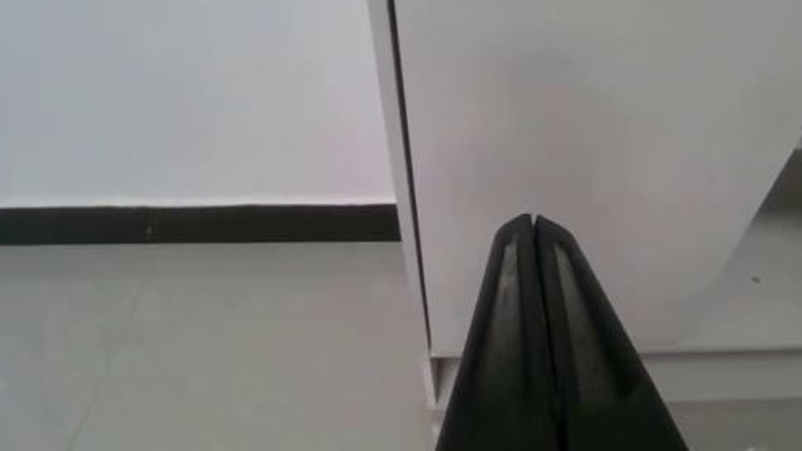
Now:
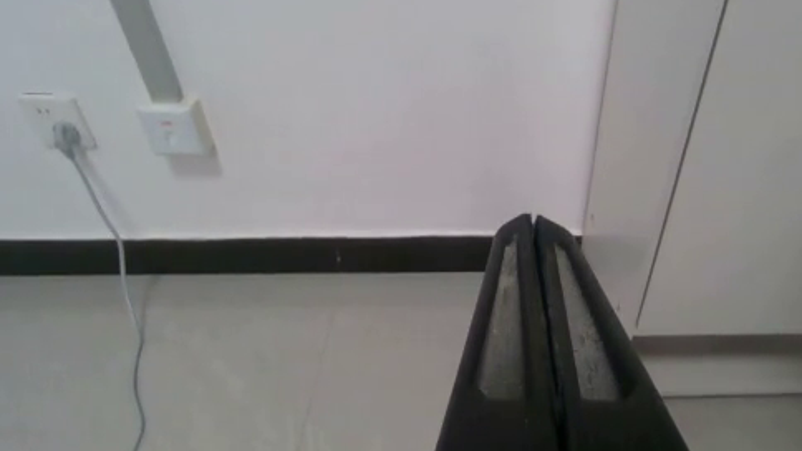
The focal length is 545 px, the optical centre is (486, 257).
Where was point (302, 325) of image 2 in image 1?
[99, 308]
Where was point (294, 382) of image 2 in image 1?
[75, 378]
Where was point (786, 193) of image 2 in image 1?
[567, 206]
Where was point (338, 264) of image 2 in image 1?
[147, 235]
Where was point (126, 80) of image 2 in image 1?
out of view
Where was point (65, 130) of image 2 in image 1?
out of view
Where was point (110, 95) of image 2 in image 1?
out of view
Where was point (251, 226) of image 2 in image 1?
[30, 192]
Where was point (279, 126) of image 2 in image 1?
[14, 77]
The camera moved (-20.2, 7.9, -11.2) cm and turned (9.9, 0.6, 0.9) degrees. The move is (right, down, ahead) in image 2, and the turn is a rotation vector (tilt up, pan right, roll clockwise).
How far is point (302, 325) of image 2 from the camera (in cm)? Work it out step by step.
Same point in image 1: (99, 308)
Lens distortion: small
Without the rotation = (99, 308) rotated by (-9.9, -0.6, -0.9) degrees = (79, 413)
Parallax in x = 79 - 302 = -223 px
Pixels from centre = 79 - 486 = -407 px
Depth = (focal length × move right - pixels from centre × move ahead) / parallax = (545 × (-20.2) - (-407) × (-11.2)) / (-223) = (-11009 - 4558.4) / (-223) = -15567.4 / (-223) = 69.8 cm
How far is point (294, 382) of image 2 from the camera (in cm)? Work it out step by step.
Same point in image 1: (75, 378)
Lens distortion: small
Without the rotation = (75, 378) rotated by (-9.9, -0.6, -0.9) degrees = (45, 490)
Parallax in x = 45 - 294 = -249 px
Pixels from centre = 45 - 486 = -441 px
Depth = (focal length × move right - pixels from centre × move ahead) / parallax = (545 × (-20.2) - (-441) × (-11.2)) / (-249) = (-11009 - 4939.2) / (-249) = -15948.2 / (-249) = 64.0 cm
